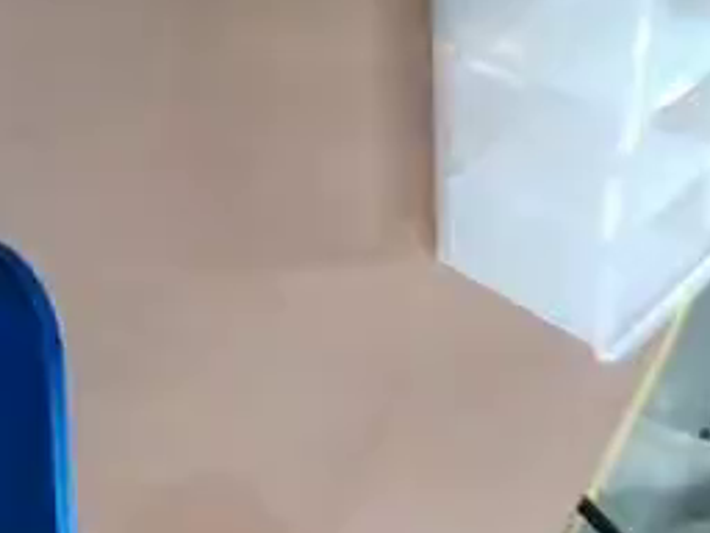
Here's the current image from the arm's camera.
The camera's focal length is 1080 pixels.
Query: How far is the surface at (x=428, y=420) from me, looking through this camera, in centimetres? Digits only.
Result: 61.6
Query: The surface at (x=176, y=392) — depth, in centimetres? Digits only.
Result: 44.2
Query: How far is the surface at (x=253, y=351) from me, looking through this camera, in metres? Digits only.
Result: 0.471
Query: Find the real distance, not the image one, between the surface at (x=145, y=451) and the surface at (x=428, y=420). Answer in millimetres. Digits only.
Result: 215
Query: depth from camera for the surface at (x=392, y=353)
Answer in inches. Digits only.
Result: 22.0
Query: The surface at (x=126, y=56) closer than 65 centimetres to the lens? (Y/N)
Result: Y
